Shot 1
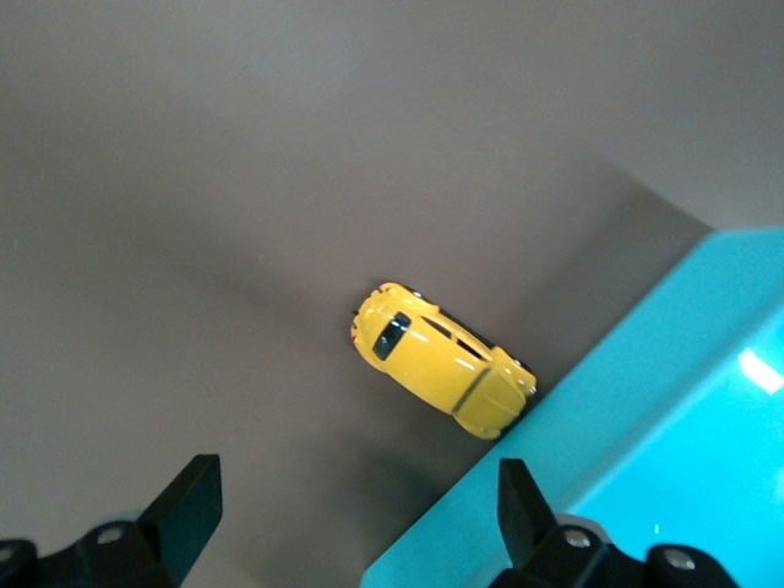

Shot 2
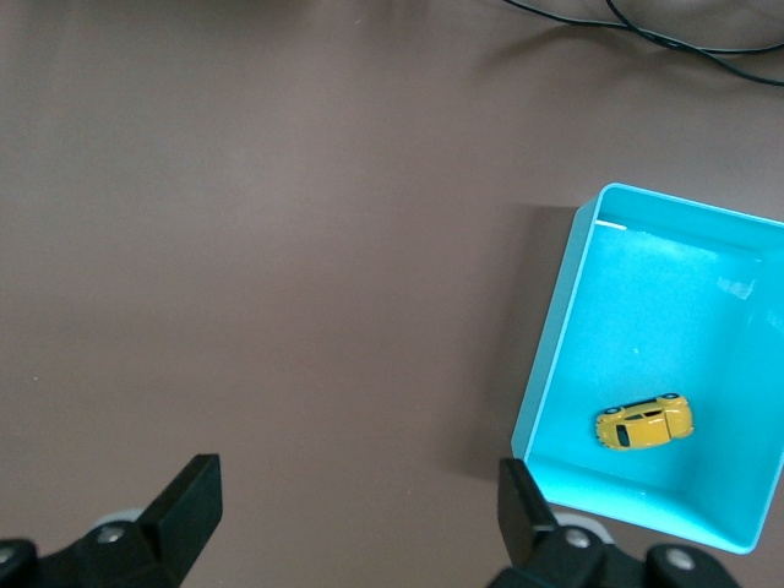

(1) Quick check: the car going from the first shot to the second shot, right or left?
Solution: right
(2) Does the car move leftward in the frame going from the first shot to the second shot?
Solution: no
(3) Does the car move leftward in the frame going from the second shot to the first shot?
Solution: yes
